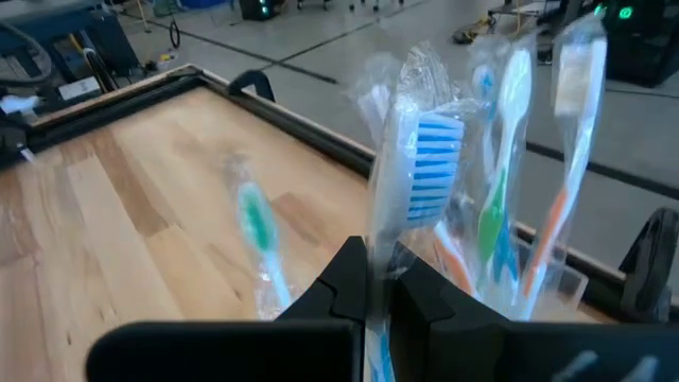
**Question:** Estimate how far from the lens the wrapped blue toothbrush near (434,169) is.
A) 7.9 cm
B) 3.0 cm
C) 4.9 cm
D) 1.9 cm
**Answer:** A)

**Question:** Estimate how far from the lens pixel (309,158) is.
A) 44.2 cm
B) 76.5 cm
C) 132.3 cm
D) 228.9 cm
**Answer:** A)

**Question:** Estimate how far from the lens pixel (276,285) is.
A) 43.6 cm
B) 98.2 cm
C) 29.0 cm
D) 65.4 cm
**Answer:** C)

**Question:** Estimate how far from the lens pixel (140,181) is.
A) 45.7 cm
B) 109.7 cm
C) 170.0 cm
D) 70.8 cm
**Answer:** A)

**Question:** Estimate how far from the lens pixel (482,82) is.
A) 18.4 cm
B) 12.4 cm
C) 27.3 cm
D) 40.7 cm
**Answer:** A)

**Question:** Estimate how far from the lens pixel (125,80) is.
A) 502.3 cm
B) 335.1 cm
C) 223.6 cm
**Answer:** B)

